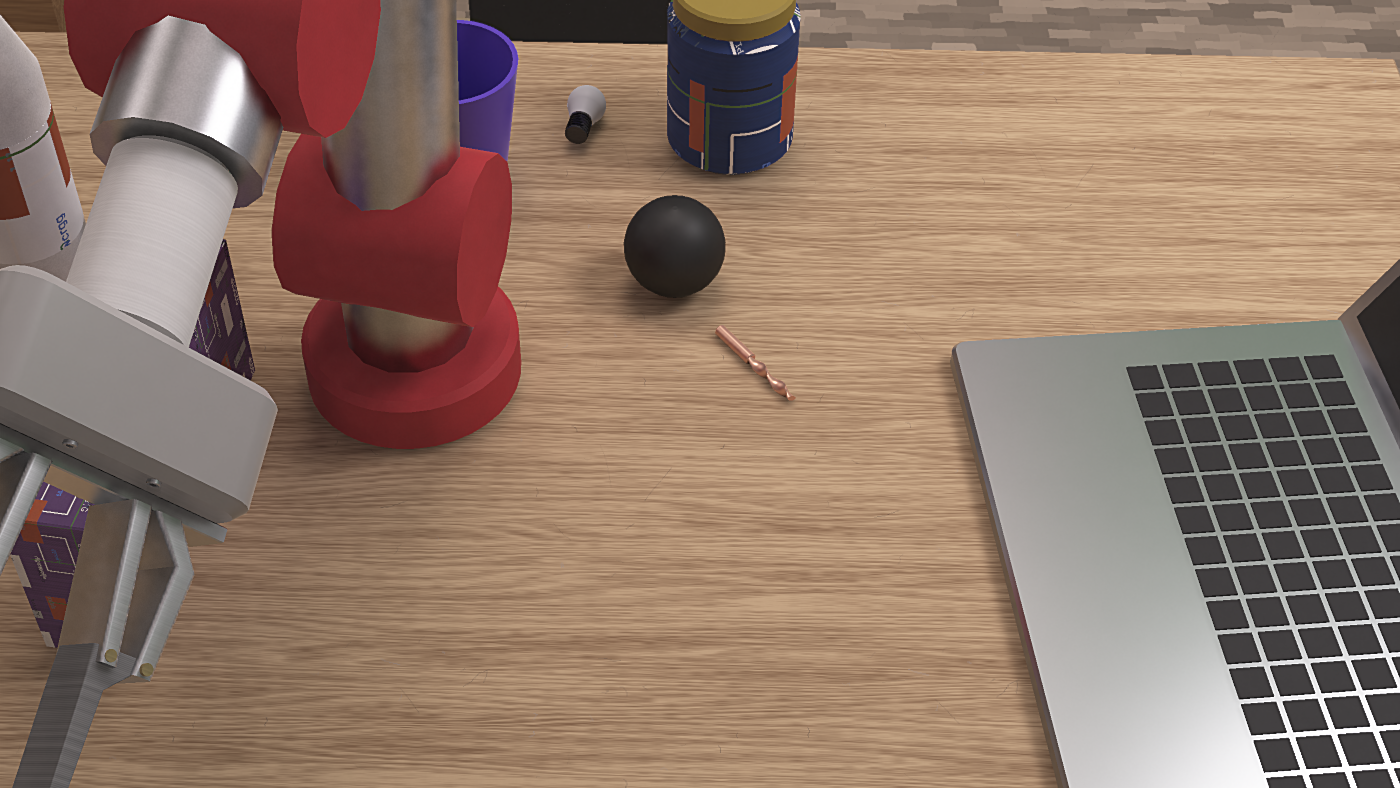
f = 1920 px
Tell me the distance from the viewpoint to the ball located at (674, 246).
=> about 1008 mm
The laptop located at (1202, 545) vs pixel (189, 385): how much deeper into the scene is the first?
=> about 252 mm
How much distance separates the camera from the bulb located at (583, 112)?
=> about 1128 mm
What's the z-distance of pixel (35, 254) from the camera?
=> about 999 mm
Pixel (1012, 537) further away than pixel (898, 235)?
=> no
